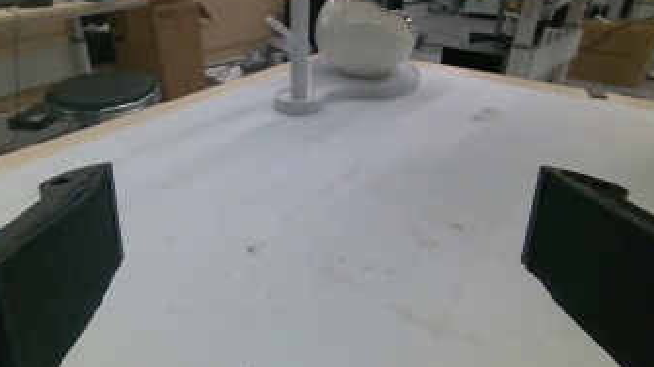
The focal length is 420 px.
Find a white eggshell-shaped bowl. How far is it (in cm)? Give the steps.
Position in the image: (366, 36)
Opposite edges: (318, 21), (407, 56)
Apparent size = √((407 − 318)² + (56 − 21)²) = 96 px
True size ≈ 12.6 cm
Depth = focal length × true size / apparent size = 420 × 12.6 / 96 = 55.1 cm
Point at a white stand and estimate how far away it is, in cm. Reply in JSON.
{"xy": [338, 86], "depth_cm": 53.7}
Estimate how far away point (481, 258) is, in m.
0.265
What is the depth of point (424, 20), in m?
4.660
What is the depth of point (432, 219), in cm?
30.3
